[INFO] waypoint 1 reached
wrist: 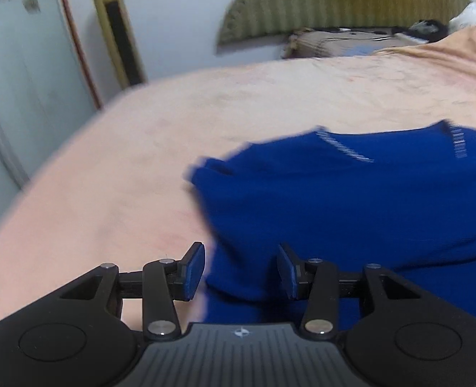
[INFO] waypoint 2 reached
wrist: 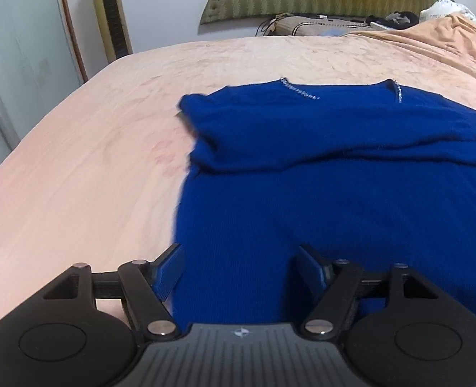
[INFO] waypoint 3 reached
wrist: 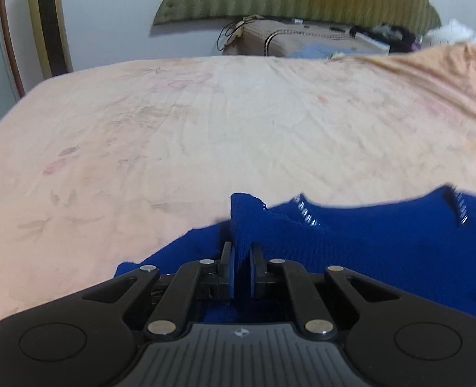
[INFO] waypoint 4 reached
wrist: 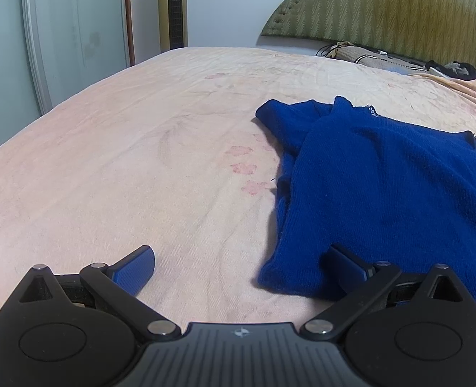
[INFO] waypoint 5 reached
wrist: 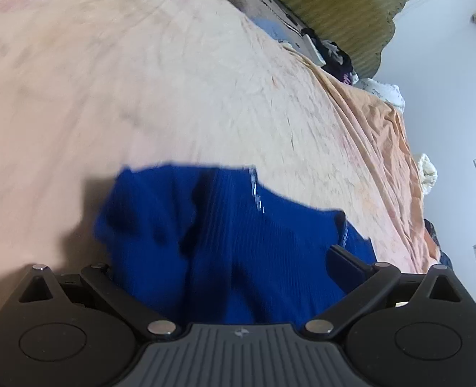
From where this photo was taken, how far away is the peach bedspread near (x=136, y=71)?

Approximately 7.3in.

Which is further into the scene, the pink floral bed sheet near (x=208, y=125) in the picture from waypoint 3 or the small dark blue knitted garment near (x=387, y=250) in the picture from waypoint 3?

The pink floral bed sheet.

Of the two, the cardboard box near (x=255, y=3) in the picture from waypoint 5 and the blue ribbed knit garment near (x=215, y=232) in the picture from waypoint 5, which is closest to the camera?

The blue ribbed knit garment.

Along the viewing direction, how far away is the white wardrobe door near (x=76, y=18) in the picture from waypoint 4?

Approximately 28.8in.

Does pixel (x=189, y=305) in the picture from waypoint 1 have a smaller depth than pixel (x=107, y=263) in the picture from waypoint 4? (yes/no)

No.

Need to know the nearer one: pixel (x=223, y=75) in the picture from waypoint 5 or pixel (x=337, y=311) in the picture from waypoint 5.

Pixel (x=337, y=311) in the picture from waypoint 5.

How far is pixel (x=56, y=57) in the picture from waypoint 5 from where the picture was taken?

Approximately 5.2in.

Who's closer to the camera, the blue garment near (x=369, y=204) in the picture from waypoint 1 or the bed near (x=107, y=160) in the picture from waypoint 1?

The blue garment.

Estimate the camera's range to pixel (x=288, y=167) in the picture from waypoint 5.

Approximately 12.3in.

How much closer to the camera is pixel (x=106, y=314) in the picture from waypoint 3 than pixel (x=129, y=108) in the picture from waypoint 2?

12.5in.

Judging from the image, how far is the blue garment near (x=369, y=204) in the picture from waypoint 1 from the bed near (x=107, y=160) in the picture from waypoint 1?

Approximately 13.6in.

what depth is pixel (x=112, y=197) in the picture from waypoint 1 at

Approximately 11.4in.

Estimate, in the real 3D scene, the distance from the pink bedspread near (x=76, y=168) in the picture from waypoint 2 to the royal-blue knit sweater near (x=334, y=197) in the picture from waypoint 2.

Approximately 11.0in.

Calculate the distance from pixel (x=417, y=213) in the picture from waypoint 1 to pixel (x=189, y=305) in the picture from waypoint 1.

Approximately 7.4in.

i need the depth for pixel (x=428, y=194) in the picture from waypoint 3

Approximately 9.2in.

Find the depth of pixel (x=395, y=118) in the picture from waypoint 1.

Approximately 12.6in.

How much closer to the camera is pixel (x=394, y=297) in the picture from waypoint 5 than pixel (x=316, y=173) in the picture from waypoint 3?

6.9in.

